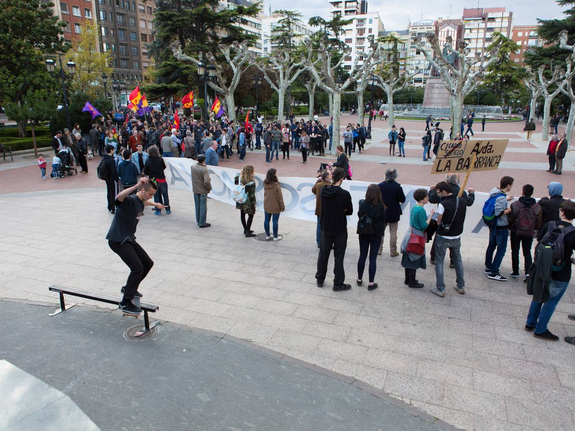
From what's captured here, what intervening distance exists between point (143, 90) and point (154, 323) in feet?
118

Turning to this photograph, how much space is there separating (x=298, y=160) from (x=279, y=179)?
12.9m

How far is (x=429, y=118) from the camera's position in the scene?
3003 cm

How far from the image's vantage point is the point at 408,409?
13.6 feet

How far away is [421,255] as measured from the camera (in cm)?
659

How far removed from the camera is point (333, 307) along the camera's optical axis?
247 inches

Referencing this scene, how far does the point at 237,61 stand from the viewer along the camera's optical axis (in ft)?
109

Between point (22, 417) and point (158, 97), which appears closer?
point (22, 417)

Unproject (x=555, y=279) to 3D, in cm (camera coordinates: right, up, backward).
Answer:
(323, -78, -508)

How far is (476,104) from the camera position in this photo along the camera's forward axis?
73087 millimetres

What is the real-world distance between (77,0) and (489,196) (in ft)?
286

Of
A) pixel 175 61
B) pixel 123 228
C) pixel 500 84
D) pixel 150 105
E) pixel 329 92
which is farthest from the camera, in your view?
pixel 500 84

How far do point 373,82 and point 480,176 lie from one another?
2843 centimetres

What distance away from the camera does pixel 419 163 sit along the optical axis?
21201 mm

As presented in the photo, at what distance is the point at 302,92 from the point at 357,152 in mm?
45704

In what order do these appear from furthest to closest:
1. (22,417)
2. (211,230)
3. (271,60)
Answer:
(271,60)
(211,230)
(22,417)

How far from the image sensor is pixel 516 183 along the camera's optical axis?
15301 mm

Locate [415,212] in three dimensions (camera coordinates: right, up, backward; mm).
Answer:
(1955, 41, -6487)

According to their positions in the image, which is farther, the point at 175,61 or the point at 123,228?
the point at 175,61

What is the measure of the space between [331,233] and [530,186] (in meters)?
3.27

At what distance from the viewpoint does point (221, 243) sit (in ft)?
30.5

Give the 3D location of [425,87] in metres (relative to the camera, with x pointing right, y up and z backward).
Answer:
(20.99, 19.46, -64.32)

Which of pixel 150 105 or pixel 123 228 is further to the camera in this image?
pixel 150 105
